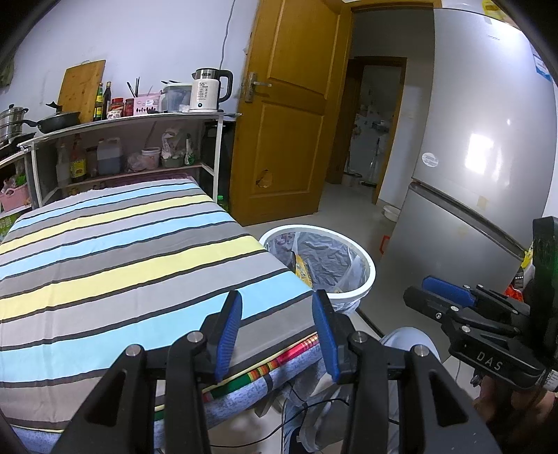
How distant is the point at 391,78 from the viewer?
1951 millimetres

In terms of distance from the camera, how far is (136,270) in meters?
0.239

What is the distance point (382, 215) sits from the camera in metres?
2.130

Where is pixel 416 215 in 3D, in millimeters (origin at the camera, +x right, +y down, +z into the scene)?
(465, -79, 596)

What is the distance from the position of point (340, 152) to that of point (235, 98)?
186.7 centimetres

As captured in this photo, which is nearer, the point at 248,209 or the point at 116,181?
the point at 116,181

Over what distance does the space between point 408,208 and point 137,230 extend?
75.6 centimetres

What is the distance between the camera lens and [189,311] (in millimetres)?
206

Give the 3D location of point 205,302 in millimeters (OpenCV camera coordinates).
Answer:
(-77, 69, 221)

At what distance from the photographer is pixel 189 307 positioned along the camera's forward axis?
0.211m

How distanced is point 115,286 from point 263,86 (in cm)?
120.8

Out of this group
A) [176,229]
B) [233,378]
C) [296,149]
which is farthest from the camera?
[296,149]

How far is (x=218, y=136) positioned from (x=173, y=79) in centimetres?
61.1

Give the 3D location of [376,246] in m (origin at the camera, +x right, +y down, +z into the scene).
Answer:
(0.759, 0.052, 1.500)

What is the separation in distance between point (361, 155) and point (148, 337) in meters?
3.580

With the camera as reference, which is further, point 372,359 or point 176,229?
point 176,229

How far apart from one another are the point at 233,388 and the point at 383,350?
5.34 inches

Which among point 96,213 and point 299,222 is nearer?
point 96,213

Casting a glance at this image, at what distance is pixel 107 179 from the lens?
2.962 ft

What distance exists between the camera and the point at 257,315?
21.8cm

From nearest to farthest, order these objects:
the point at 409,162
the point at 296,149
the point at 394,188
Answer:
the point at 296,149
the point at 409,162
the point at 394,188

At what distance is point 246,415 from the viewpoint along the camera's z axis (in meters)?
0.469

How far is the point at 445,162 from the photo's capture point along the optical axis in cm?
47.1
